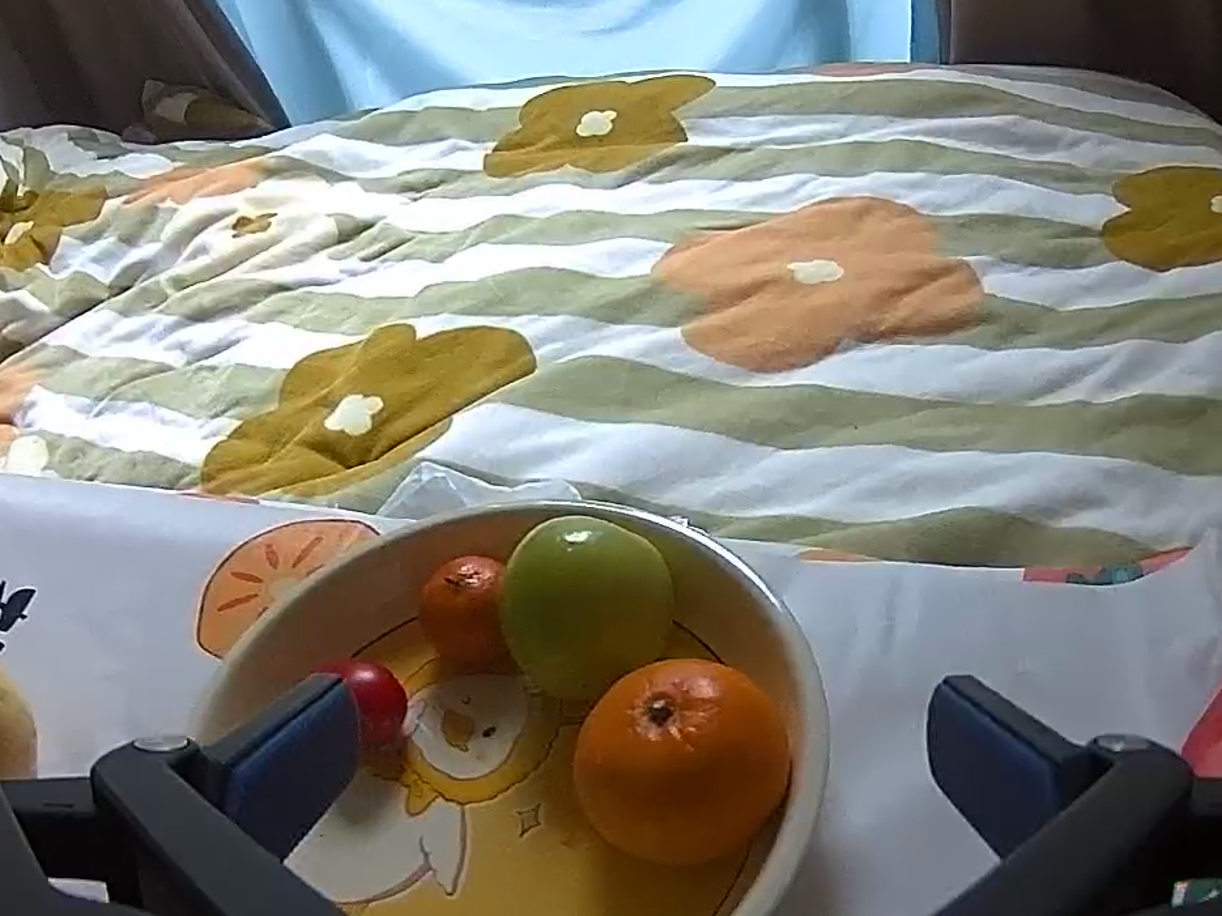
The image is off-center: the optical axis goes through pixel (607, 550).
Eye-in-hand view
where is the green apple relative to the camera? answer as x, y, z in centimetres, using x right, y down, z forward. (-1.5, 3.9, 28.6)
